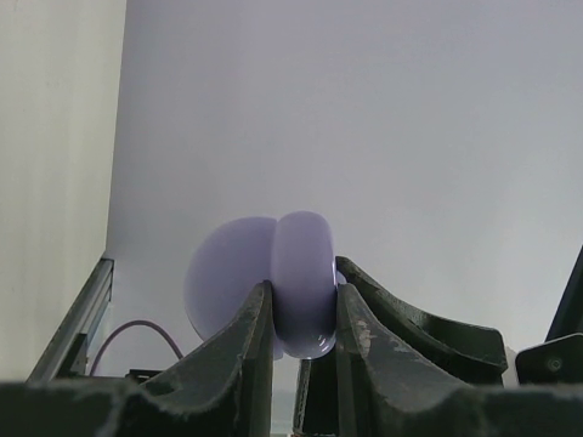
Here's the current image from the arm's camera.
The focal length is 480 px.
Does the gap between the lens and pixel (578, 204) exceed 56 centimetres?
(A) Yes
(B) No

A

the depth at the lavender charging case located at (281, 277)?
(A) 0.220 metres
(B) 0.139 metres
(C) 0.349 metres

B

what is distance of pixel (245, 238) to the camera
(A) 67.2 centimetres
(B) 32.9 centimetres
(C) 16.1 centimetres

C

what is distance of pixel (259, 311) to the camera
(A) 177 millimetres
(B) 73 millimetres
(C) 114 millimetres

C

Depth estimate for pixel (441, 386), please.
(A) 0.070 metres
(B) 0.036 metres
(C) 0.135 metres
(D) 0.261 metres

A

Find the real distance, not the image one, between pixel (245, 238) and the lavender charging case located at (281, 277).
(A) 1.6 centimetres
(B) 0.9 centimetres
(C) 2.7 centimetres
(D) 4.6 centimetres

C

